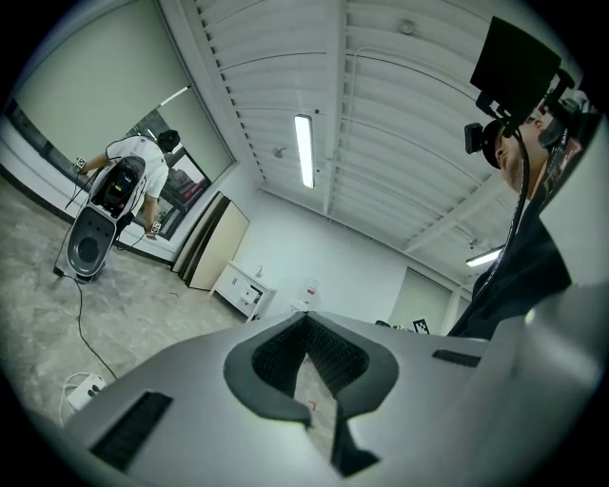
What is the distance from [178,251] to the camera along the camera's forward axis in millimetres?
2331

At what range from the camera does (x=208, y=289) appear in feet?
8.694

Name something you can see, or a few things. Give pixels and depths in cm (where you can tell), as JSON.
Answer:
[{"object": "backpack-wearing person", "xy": [118, 181]}, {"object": "white sink cabinet", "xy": [240, 284], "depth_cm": 256.6}]

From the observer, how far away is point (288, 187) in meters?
3.505

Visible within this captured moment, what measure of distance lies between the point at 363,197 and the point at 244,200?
9.438ft

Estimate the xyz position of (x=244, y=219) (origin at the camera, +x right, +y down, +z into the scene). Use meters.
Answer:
(-1.492, -0.584, 3.315)

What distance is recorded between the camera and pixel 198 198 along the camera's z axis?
261.0 centimetres

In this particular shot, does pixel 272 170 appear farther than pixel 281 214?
No

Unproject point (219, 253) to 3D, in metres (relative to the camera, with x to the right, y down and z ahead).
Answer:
(-1.821, 0.215, 2.779)

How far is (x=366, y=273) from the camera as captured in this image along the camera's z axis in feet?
9.761

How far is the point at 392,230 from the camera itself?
110.37 inches

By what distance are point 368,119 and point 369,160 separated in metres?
0.581

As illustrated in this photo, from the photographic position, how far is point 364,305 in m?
2.733

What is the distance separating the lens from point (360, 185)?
7.461 feet

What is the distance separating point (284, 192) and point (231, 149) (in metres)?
1.638

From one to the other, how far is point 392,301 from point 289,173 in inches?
141.01

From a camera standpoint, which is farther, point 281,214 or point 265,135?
point 281,214

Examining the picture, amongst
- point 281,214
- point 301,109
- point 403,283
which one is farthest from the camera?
point 281,214
